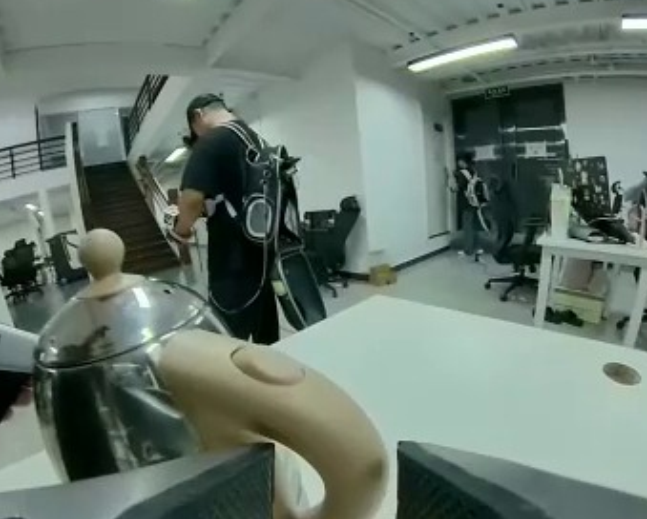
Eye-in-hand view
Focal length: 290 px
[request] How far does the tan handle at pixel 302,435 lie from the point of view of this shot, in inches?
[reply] 4.1 in
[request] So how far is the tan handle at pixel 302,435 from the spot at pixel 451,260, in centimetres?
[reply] 432.2 cm
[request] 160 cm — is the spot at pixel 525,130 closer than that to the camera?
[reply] No
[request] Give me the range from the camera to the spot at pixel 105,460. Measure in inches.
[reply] 3.8 in
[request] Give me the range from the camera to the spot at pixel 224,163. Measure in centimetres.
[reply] 114.0 cm
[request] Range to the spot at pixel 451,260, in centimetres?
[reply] 400.1 cm
